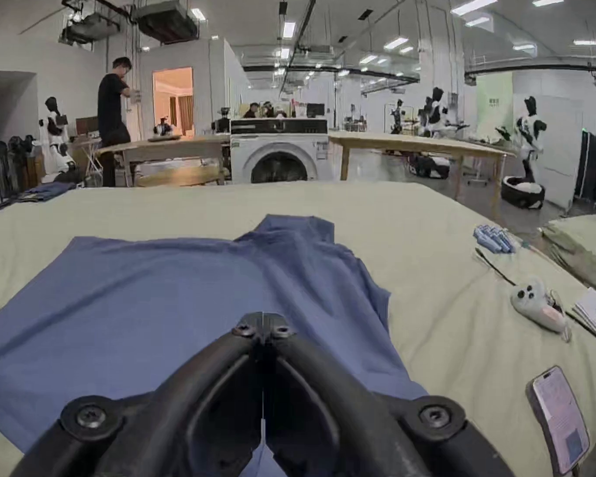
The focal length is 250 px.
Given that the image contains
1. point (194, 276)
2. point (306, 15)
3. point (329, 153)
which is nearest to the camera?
point (194, 276)

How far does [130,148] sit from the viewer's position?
127.3 cm

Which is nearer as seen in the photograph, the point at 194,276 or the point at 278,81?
the point at 194,276

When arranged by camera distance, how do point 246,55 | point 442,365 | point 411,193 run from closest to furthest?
point 442,365, point 411,193, point 246,55

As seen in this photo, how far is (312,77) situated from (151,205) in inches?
315.48

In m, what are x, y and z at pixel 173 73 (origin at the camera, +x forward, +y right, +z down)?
(4.974, -3.192, -4.324)

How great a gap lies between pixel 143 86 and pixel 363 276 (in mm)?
7114

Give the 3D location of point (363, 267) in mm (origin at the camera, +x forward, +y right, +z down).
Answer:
(425, 114, 52)

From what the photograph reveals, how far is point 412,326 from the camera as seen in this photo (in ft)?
1.056

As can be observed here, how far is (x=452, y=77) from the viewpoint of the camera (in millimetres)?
4755

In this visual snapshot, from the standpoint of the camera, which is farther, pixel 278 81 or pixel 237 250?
pixel 278 81

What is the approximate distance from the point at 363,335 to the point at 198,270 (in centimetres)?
28.0

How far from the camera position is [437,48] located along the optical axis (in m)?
4.477

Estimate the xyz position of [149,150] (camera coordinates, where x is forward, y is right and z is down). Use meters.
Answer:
(1.329, -0.954, -0.554)

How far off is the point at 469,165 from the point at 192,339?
5769mm

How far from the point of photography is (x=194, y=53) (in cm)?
461.7

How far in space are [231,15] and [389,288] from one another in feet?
31.310

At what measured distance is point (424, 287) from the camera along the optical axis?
40.1 cm

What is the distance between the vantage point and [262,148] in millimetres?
1366

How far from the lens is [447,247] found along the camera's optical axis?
53.5 centimetres

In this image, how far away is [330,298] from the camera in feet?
1.142

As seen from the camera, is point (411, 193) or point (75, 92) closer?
point (411, 193)

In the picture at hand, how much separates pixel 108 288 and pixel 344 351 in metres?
0.365
